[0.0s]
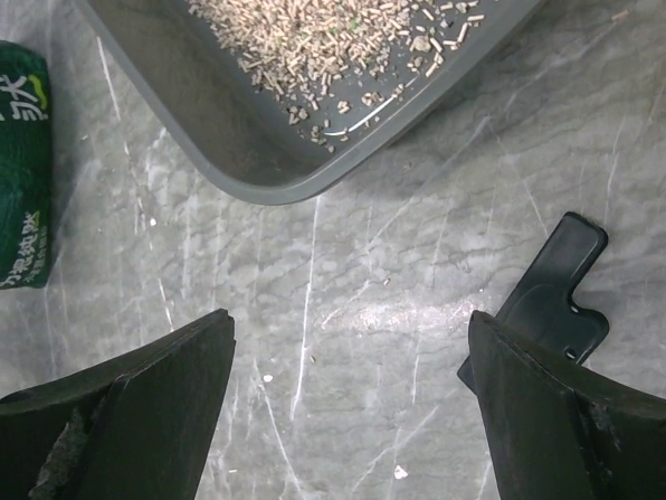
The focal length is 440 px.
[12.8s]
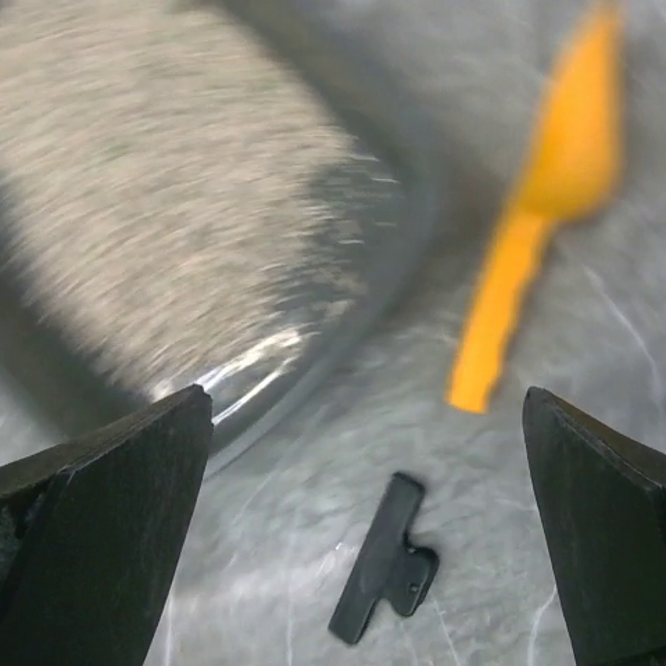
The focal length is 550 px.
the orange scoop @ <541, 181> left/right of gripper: right
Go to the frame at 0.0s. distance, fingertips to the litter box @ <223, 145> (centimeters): 12.2
